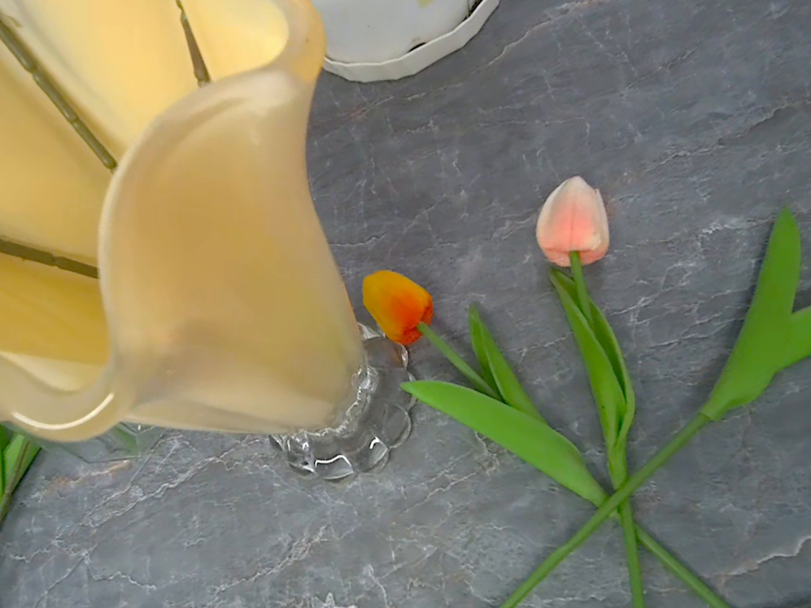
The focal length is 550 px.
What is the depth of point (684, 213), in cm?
29.4
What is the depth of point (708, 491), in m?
0.249
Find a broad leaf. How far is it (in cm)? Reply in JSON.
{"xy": [523, 434], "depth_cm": 26.6}
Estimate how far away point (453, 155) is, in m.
0.355
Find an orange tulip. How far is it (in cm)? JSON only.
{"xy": [398, 302], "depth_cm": 29.9}
